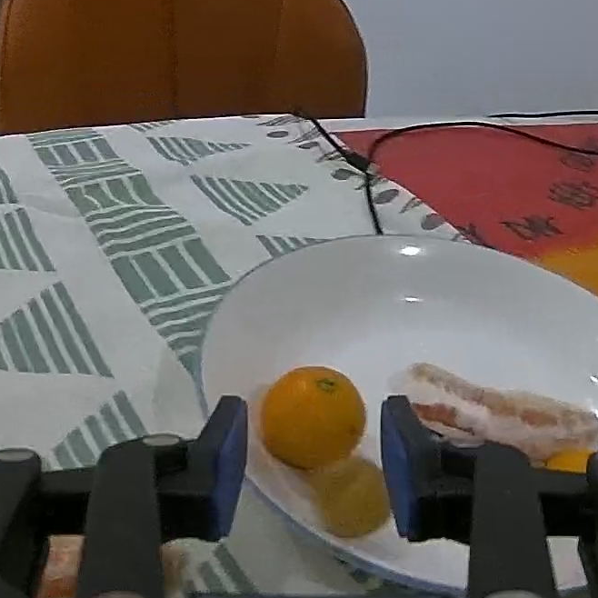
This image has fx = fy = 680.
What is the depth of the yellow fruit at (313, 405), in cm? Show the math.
Physical size ~ 3.7 cm
Edge pixels: (313, 366), (313, 468)
Size in pixels = 468 - 366 = 102 px
Distance from the camera = focal length * physical size / size in pixels = 680 * 3.7 / 102 = 24.7 cm
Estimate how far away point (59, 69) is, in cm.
64.8
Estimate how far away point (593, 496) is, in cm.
8.8
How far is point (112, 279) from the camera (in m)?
0.336
